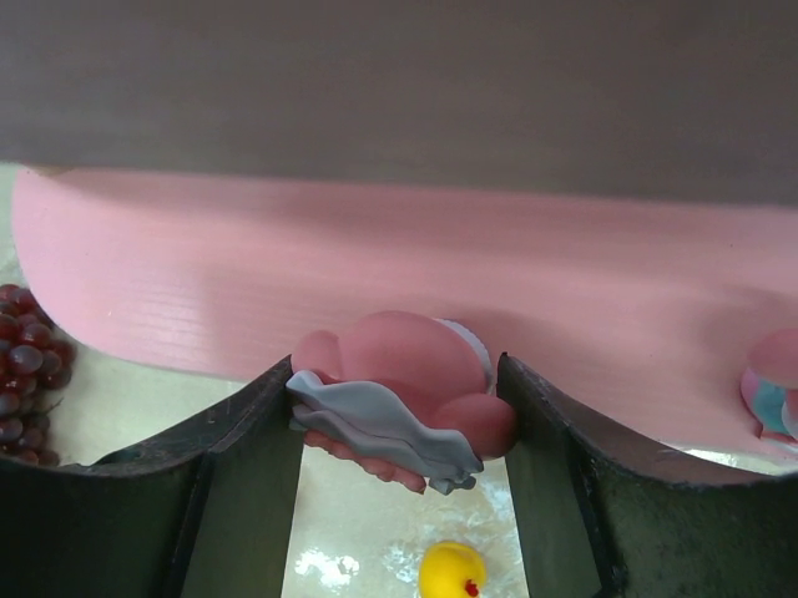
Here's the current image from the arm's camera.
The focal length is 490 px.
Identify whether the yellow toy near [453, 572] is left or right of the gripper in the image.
Confirmed: right.
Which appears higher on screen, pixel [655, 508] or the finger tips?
In the picture, the finger tips appear higher than pixel [655, 508].
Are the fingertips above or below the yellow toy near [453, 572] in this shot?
In the shot, the fingertips are above the yellow toy near [453, 572].
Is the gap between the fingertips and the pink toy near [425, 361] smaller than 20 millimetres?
no
